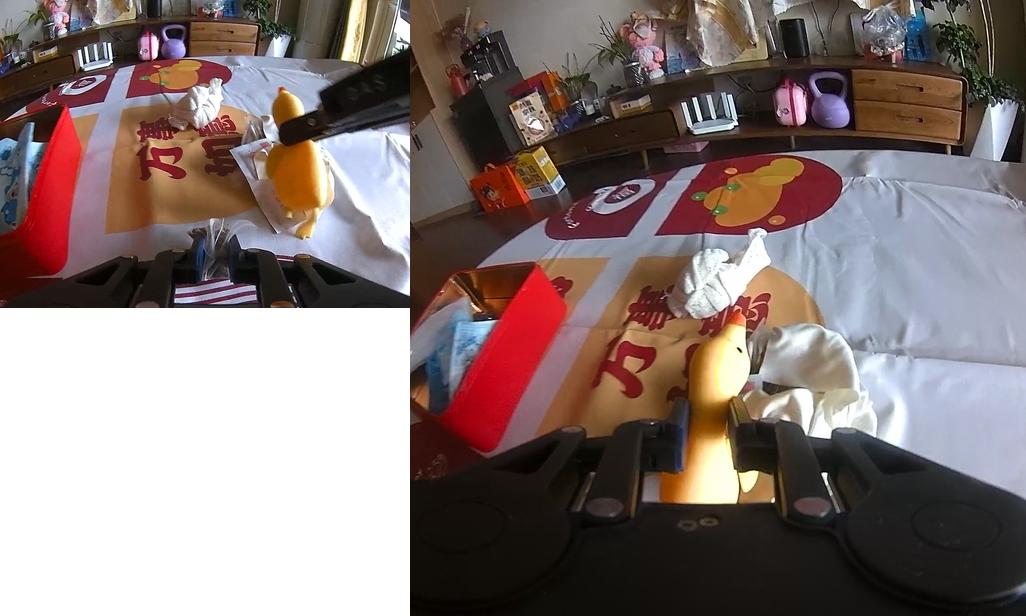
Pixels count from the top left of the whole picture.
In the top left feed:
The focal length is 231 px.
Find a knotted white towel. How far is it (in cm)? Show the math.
Location: (199, 110)
Edge pixels: (186, 93), (214, 120)
Span in pixels = √((214 - 186)² + (120 - 93)²) = 39 px
True span ≈ 5.1 cm
Distance = focal length · true span / span in pixels = 231 · 5.1 / 39 = 30.2 cm
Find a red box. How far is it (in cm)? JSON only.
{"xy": [49, 180], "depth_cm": 15.5}
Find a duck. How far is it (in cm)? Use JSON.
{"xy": [297, 176], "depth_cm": 16.4}
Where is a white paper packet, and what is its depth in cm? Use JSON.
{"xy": [257, 176], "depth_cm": 22.4}
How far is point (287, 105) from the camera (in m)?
0.175
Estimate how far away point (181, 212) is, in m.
0.207
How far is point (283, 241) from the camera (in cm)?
19.3
